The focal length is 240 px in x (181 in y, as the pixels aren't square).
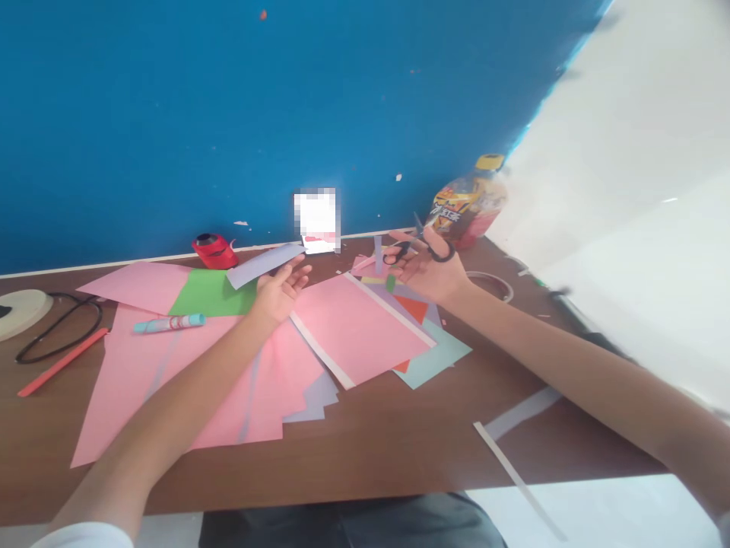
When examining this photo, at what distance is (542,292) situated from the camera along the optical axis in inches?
18.22

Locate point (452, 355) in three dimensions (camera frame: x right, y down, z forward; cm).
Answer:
(11.1, 14.5, 35.9)

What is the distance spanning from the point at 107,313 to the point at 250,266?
28.4cm

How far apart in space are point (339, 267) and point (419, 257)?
0.152 m

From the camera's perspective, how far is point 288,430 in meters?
0.260

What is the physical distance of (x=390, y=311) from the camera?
0.405 m

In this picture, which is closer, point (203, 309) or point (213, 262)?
point (203, 309)

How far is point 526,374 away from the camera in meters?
0.351

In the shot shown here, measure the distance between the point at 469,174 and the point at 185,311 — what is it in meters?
0.597

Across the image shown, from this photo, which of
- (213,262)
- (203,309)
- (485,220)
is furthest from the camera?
(485,220)

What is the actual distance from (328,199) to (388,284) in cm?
23.0

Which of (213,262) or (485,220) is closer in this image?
(213,262)

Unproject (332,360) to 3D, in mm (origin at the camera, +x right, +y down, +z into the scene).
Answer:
(-45, 158, 326)

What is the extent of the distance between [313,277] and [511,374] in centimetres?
32.7

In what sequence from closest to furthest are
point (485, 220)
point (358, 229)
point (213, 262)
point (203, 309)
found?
1. point (203, 309)
2. point (213, 262)
3. point (485, 220)
4. point (358, 229)

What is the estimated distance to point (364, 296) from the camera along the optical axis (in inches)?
16.55

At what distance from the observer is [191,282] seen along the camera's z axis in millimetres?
400

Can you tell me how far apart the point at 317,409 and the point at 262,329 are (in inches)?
5.73

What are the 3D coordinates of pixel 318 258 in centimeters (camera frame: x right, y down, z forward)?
(-9.8, -4.5, 49.4)

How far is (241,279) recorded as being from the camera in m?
0.379

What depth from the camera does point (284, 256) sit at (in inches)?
17.11

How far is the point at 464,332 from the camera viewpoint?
1.271ft

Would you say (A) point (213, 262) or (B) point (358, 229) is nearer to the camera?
(A) point (213, 262)
